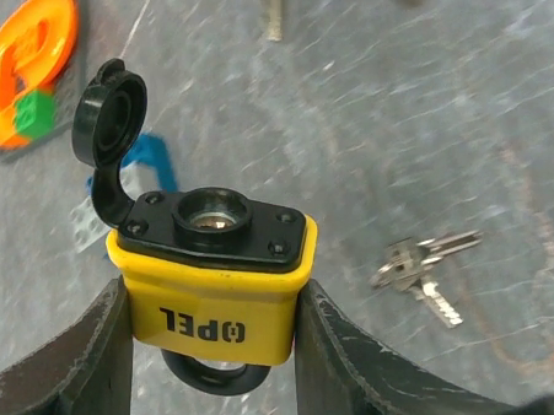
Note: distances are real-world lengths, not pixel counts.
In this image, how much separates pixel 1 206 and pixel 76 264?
143 mm

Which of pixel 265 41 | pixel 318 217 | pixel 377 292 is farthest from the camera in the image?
pixel 265 41

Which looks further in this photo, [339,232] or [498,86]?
[339,232]

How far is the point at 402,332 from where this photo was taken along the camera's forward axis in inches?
9.72

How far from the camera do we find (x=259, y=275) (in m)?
0.120

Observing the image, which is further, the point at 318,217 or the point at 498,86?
the point at 318,217

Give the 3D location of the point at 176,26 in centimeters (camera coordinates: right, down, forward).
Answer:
(-7.3, -13.1, 38.2)

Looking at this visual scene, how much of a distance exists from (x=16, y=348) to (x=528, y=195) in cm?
39.5

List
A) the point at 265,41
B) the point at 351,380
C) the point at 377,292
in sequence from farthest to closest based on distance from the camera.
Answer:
the point at 265,41 > the point at 377,292 > the point at 351,380

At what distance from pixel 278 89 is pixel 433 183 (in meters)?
0.112

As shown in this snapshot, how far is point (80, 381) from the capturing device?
7.9cm

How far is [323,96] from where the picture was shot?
29.7 cm

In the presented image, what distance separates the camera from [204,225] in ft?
0.421

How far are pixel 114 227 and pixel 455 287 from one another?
164 millimetres

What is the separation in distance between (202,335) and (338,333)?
1.67 inches

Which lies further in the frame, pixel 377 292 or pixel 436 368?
pixel 377 292

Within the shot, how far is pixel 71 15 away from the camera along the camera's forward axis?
16.63 inches

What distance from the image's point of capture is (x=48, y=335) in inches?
15.73

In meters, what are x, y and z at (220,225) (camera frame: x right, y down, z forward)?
(-0.014, 0.004, 0.128)

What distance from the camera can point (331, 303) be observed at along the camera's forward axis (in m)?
0.125

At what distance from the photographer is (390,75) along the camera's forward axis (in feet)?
0.907

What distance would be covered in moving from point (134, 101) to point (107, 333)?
0.051 metres

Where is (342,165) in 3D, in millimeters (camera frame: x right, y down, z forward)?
(33, -22, 282)
